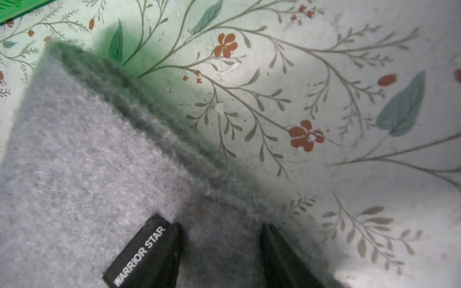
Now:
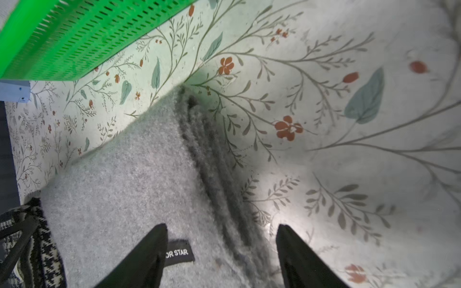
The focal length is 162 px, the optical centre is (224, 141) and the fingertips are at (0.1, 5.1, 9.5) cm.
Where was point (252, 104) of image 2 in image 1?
[261, 101]
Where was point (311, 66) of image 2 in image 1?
[341, 60]
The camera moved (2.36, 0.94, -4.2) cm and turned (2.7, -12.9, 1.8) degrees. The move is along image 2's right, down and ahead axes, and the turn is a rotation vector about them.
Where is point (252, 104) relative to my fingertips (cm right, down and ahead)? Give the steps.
Match in image 1: (261, 101)
Lens distortion: small
With the camera's turn undone = (261, 101) rotated by (-2.7, 12.9, -1.8) degrees = (300, 104)
Parallax in x = 300 − 252 = 48 px
Pixels from centre = 300 − 224 = 76 px
Depth = (focal length × move right − pixels from centre × move ahead) ÷ parallax = (162 × 2.36 − 76 × (-4.2)) ÷ 48 = (382.32 − (-319.2)) ÷ 48 = 701.52 ÷ 48 = 14.6 cm
Right of the camera ≈ 2.6 cm
Down from the camera ≈ -3.1 cm
Offset = (right, down, depth) − fingertips = (2.6, -3.1, 14.6) − (0.1, 5.1, 9.5) = (2.5, -8.2, 5.1) cm
If I closed now, would that point be between the fingertips? no
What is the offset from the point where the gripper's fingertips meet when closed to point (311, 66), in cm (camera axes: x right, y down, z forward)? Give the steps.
Match in image 1: (341, 60)
Lens distortion: small
With the camera's turn undone = (341, 60) rotated by (-2.7, 12.9, -1.8) degrees = (401, 48)
Parallax in x = 401 − 311 = 90 px
Pixels from centre = 401 − 224 = 177 px
Depth = (focal length × move right − pixels from centre × move ahead) ÷ parallax = (162 × 2.36 − 177 × (-4.2)) ÷ 90 = (382.32 − (-743.4)) ÷ 90 = 1125.72 ÷ 90 = 12.5 cm
Right of the camera ≈ 6.8 cm
Down from the camera ≈ -5.4 cm
Offset = (right, down, depth) − fingertips = (6.8, -5.4, 12.5) − (0.1, 5.1, 9.5) = (6.7, -10.5, 3.0) cm
If I closed now, would that point be between the fingertips? no
